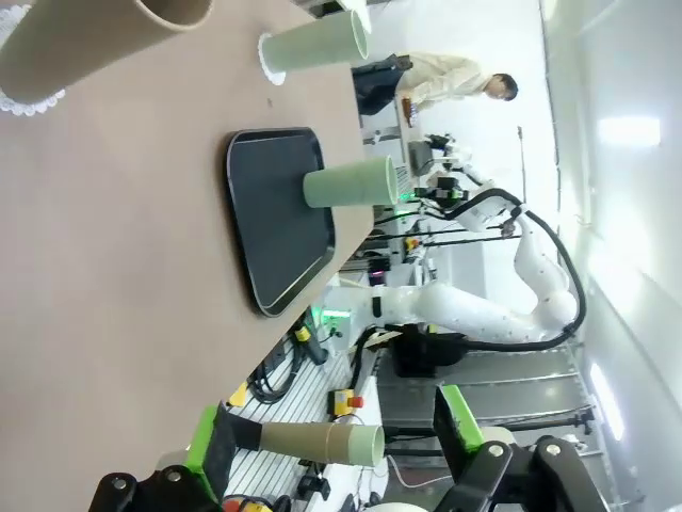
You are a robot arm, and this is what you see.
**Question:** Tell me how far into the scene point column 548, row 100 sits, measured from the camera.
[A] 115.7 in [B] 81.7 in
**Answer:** A

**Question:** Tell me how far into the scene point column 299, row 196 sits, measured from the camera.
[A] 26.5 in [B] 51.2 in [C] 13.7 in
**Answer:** A

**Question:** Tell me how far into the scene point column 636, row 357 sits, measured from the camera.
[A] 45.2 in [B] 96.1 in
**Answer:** B

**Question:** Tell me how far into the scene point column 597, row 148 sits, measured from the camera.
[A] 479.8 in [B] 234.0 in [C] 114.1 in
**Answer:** C

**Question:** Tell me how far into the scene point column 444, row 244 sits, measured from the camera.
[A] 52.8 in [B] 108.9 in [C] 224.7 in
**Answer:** B

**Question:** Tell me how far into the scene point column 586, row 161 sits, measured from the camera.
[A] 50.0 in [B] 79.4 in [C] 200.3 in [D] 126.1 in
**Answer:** D

